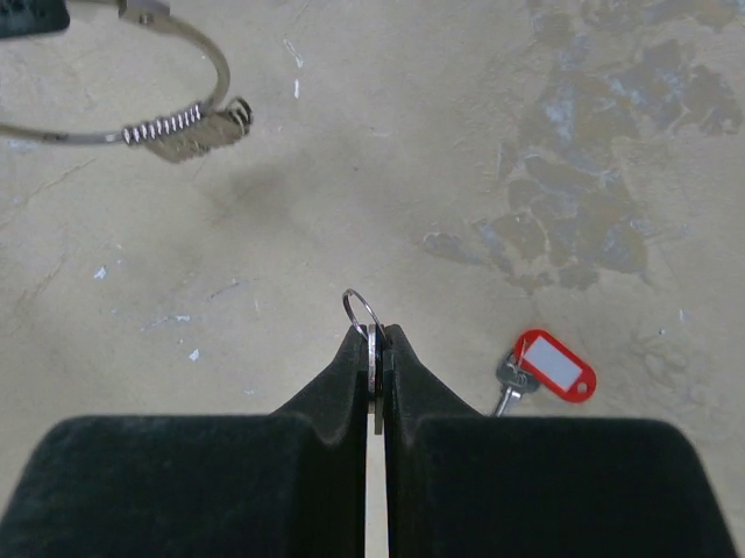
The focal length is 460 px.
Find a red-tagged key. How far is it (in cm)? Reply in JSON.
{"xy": [541, 355], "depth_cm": 24.0}
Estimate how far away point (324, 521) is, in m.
0.049
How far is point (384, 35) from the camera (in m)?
0.240
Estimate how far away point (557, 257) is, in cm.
23.9
